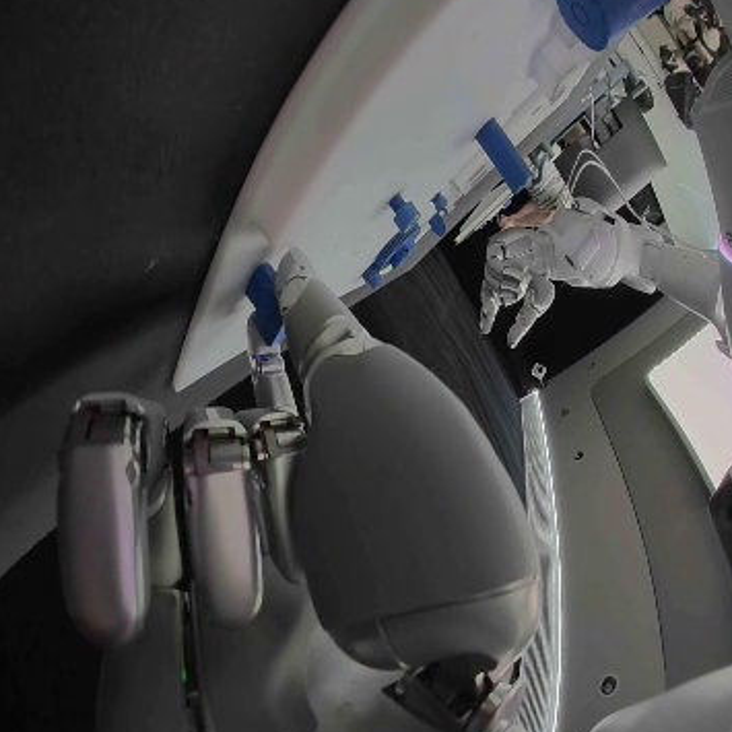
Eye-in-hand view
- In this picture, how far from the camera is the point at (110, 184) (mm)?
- Somewhere near 41 mm.
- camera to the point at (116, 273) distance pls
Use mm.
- About 60 mm.
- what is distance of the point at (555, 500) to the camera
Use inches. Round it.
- Close to 70 in.
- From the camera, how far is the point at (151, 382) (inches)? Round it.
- 5 in or so.
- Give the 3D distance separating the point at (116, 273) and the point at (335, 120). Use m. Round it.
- Best guess: 0.07 m.
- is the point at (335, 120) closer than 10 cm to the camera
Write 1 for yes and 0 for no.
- 1
